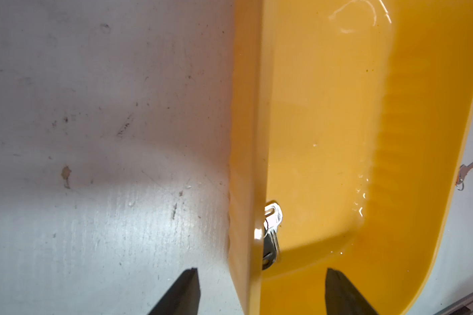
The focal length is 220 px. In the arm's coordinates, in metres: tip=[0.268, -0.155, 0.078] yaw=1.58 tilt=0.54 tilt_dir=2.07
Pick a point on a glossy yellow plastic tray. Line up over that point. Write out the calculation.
Glossy yellow plastic tray: pixel (363, 39)
Where the gripper would land: (252, 272)
Offset right in the image ~ 0.121 m
Offset up in the image ~ 0.114 m
Image right, in the arm's axes = (cos(yaw), sin(yaw)) = (cos(1.58), sin(1.58)) = (-0.009, 1.000)
Image up, in the arm's axes = (-sin(yaw), cos(yaw)) = (-1.000, -0.009)
Move = offset right * image right + offset up * image up = 0.121 * (-0.009, 1.000) + 0.114 * (-1.000, -0.009) = (-0.115, 0.120) m
Goal = tip + move = (0.268, -0.155) + (-0.115, 0.120) = (0.153, -0.035) m
Distance to move = sqrt((-0.115)**2 + 0.120**2) = 0.166 m
Lined up to begin with (within 0.02 m)? 0.166 >= 0.02, so no
